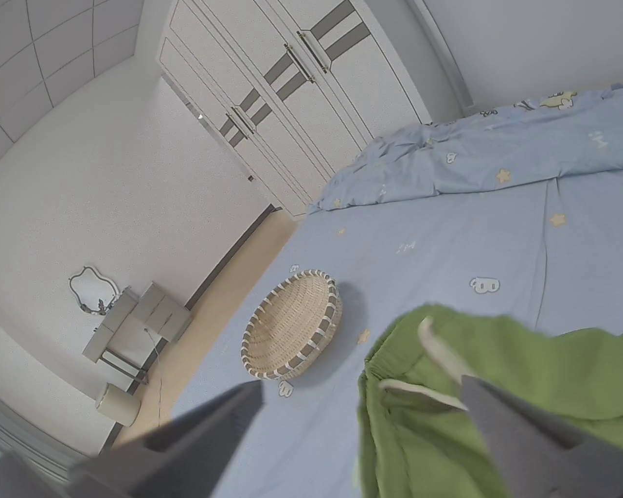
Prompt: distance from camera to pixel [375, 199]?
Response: About 799 mm.

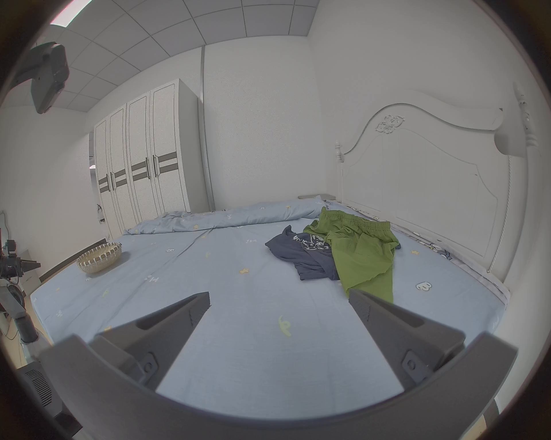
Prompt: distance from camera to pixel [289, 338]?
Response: About 229 mm.

